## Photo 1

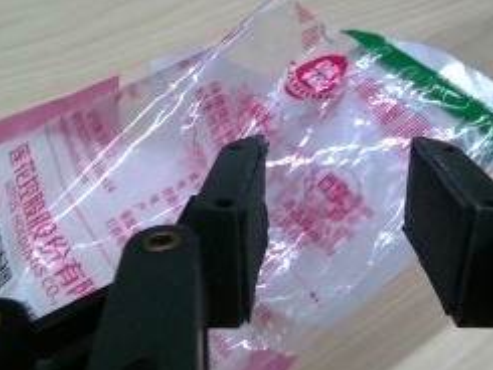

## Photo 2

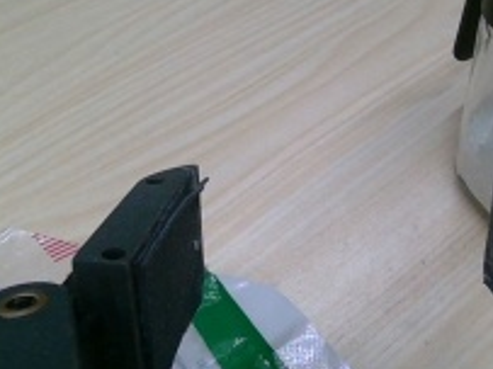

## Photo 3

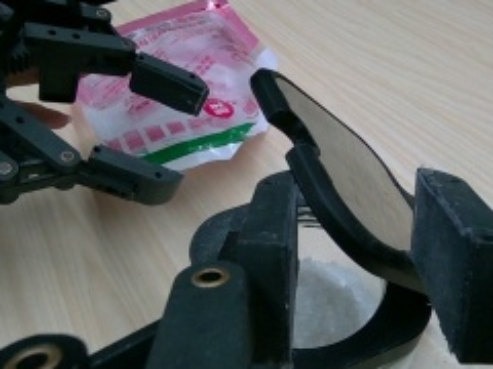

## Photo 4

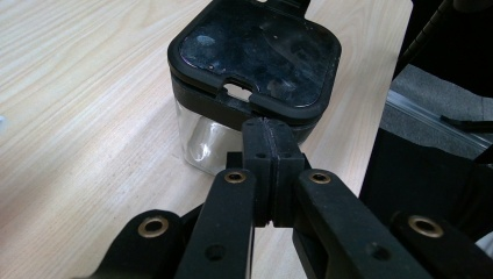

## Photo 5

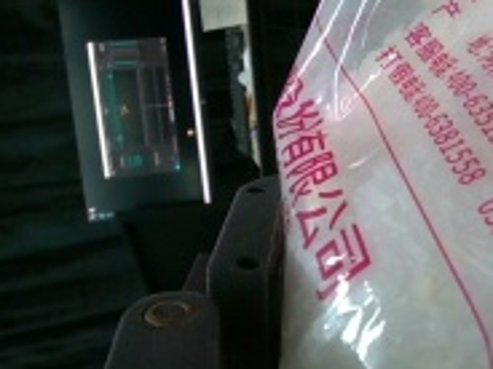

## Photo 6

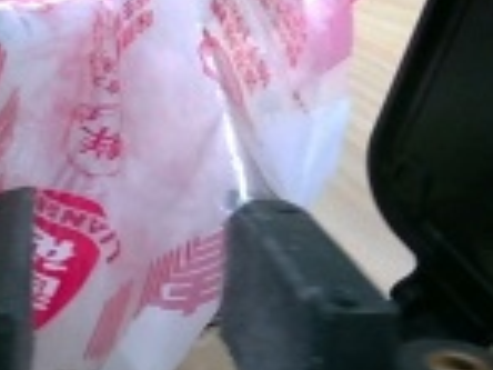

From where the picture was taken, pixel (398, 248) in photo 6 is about 11.2 inches away.
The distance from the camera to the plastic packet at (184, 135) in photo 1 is 6.3 inches.
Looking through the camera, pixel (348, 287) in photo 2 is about 6.6 inches away.
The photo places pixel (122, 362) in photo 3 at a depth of 2.7 inches.
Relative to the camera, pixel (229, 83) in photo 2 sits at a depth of 9.9 inches.
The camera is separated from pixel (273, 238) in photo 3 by 2.9 inches.
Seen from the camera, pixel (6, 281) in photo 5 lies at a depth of 114.6 inches.
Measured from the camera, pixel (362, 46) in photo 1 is 7.2 inches away.
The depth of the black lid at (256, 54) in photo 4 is 4.6 inches.
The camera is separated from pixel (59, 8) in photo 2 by 12.8 inches.
